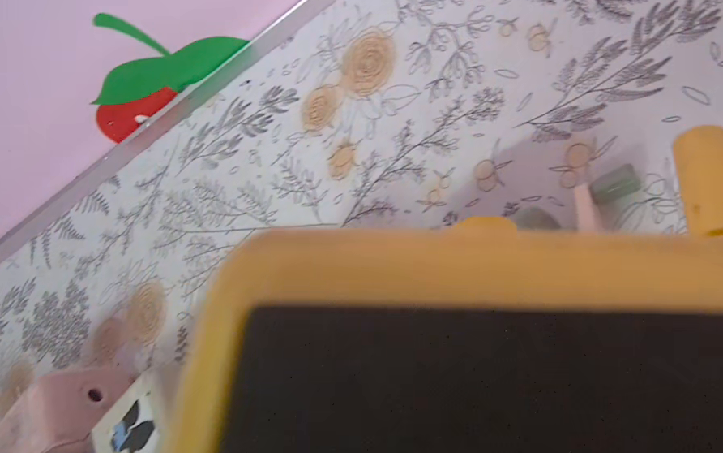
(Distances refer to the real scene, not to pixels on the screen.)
- point-to-point distance point 180,161–point 653,92: 328 millimetres
- which nearer point 653,92 or point 343,72: Point 653,92
- farther from lens, point 538,169 or point 342,115: Point 342,115
- point 180,161 z-depth: 425 millimetres
- point 108,313 depth from viewpoint: 442 millimetres
- point 533,92 distance to camera: 256 millimetres
- line length point 533,92 to point 343,72: 130 millimetres
